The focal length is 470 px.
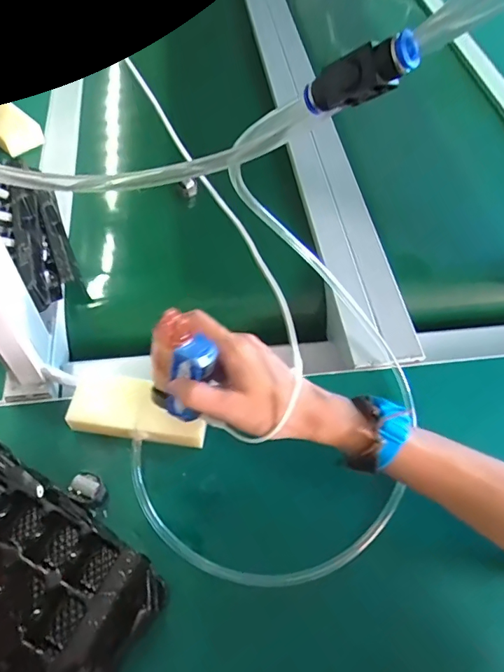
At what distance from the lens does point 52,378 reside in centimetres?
44.5

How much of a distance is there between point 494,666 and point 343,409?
23.1cm

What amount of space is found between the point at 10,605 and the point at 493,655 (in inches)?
14.20

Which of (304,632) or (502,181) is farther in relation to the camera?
(502,181)

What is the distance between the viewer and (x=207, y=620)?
1.270 feet

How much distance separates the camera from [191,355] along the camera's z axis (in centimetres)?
33.4

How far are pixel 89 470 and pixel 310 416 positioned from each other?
0.200m

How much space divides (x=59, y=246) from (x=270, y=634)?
0.428 m

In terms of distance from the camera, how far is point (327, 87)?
0.638 feet

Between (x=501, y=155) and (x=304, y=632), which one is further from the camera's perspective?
(x=501, y=155)

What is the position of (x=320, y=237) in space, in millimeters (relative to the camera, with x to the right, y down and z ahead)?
(85, -123, 584)

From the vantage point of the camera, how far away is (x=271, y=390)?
34.6 cm

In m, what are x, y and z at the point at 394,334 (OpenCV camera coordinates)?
(0.160, -0.001, 0.525)

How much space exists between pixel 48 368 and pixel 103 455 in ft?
0.329

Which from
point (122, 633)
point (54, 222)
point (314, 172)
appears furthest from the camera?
point (314, 172)

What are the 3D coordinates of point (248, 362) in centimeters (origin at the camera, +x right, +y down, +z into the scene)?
(-0.2, 1.9, 34.6)

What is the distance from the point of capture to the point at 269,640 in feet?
1.265

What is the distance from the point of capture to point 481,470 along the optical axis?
342 millimetres

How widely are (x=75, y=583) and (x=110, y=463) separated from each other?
108 mm

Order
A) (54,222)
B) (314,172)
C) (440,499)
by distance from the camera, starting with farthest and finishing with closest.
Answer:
(314,172) → (54,222) → (440,499)

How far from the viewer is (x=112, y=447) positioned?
1.361 ft

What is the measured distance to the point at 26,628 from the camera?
299 mm
